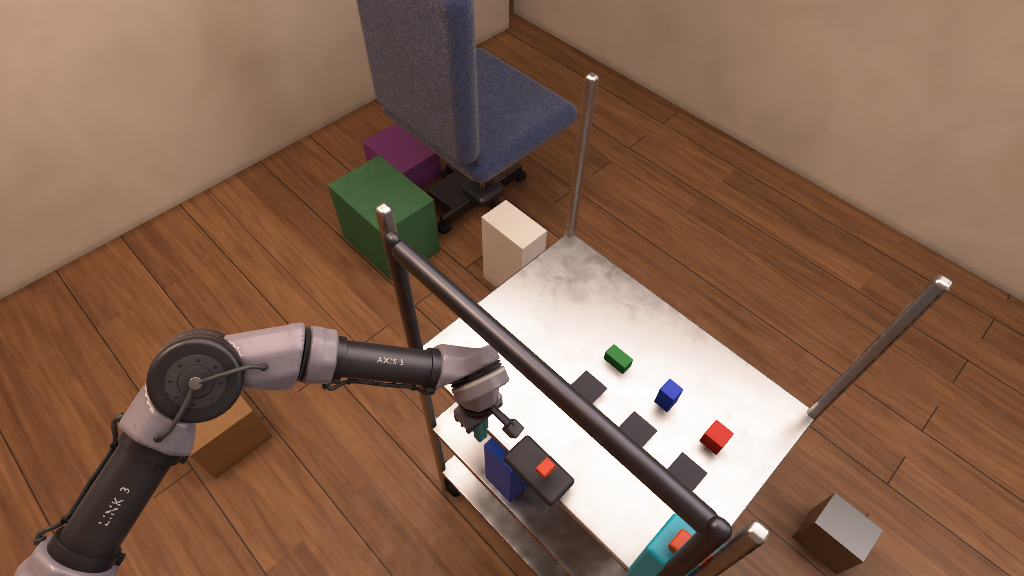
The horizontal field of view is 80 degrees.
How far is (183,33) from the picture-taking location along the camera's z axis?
7.841 feet

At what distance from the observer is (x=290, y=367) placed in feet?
2.621

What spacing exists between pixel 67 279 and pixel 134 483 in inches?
91.21

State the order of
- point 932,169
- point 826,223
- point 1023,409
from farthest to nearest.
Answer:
point 826,223 → point 932,169 → point 1023,409

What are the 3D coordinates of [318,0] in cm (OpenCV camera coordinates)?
(-86.4, -128.4, 271.6)

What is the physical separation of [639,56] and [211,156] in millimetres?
2231

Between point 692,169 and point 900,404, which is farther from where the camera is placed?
point 692,169

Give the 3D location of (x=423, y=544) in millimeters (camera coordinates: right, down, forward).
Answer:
(-286, 828, 1964)

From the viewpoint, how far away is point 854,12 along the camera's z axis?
240.5cm

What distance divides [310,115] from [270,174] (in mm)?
371

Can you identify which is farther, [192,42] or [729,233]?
[729,233]

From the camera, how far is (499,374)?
3.036 feet

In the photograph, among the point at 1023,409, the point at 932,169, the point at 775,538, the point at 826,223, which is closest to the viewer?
the point at 775,538

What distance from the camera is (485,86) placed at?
7.996ft

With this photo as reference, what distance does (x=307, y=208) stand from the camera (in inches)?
110.98

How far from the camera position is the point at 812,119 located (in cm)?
278.8

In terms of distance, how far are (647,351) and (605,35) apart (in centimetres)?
257.7

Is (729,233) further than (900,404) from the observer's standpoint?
Yes

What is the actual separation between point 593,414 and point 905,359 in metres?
2.158

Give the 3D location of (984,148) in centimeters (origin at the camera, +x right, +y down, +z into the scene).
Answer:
(182.3, -53.8, 234.7)

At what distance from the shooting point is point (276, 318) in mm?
2462

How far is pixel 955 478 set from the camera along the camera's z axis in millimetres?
2119

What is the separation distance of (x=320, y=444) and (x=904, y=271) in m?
2.523
